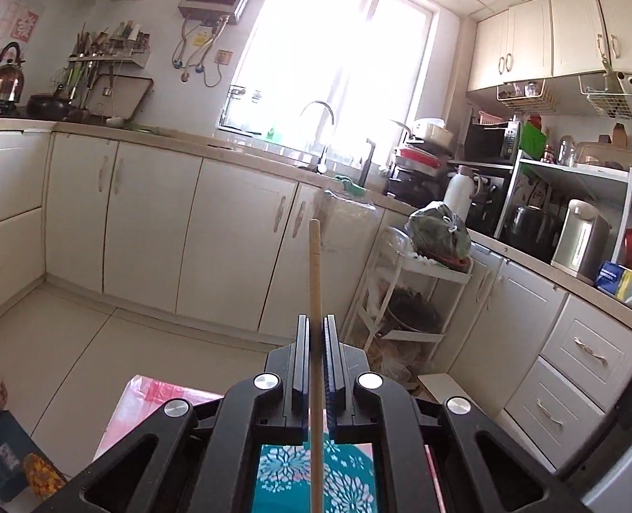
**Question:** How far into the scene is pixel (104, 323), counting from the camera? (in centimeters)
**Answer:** 96.9 cm

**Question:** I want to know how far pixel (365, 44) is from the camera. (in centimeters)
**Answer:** 145.3 cm

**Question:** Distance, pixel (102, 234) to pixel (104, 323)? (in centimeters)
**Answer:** 37.8 cm

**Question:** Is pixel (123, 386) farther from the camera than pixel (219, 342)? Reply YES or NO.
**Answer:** NO

